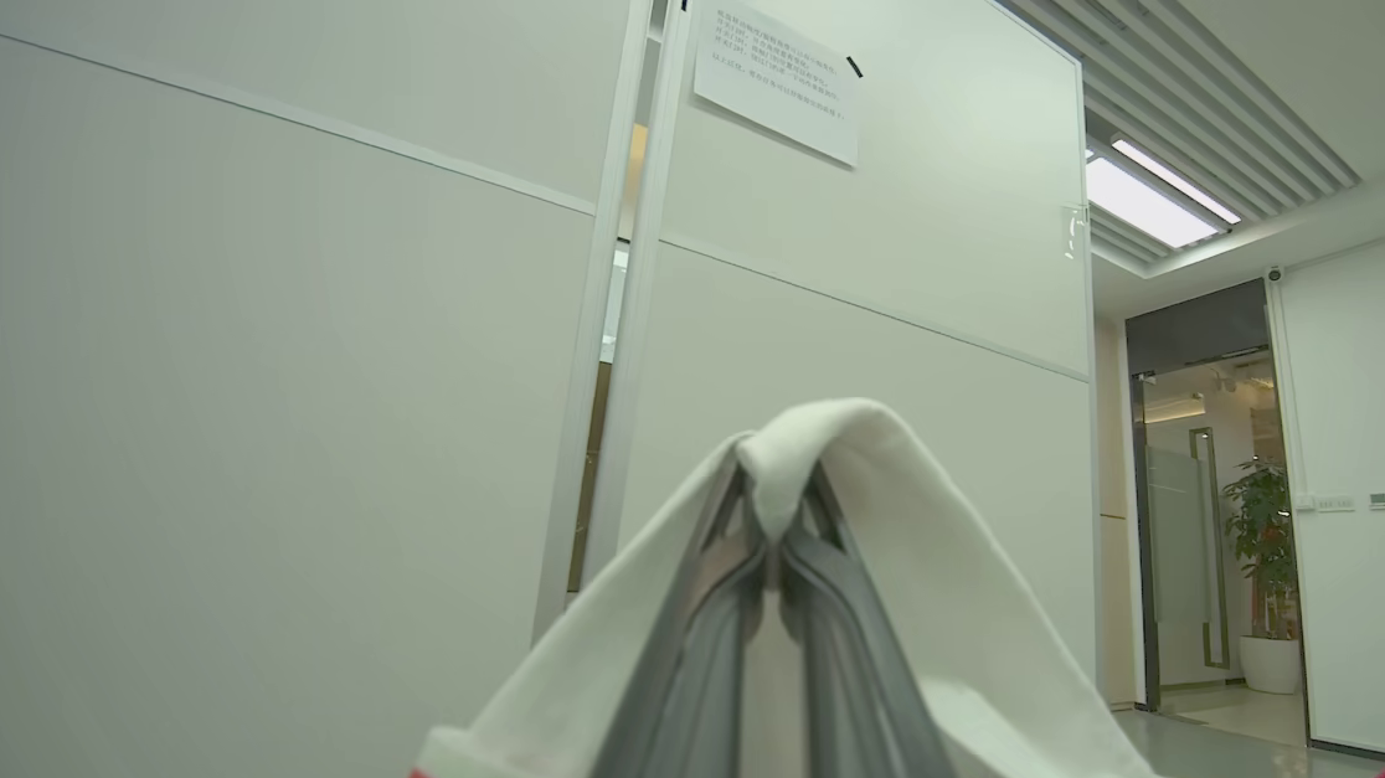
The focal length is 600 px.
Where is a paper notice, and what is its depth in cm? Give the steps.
Pixel: (776, 82)
Edge pixels: (695, 37), (857, 115)
Apparent span = √((857 - 695)² + (115 - 37)²) = 180 px
Physical span ≈ 29.0 cm
Distance from the camera = focal length × physical span / apparent span = 600 × 29.0 / 180 = 96.7 cm
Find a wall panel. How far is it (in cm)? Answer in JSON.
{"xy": [269, 374], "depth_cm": 58.1}
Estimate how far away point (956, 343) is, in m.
1.06
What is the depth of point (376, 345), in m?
0.63
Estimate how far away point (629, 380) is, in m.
0.76
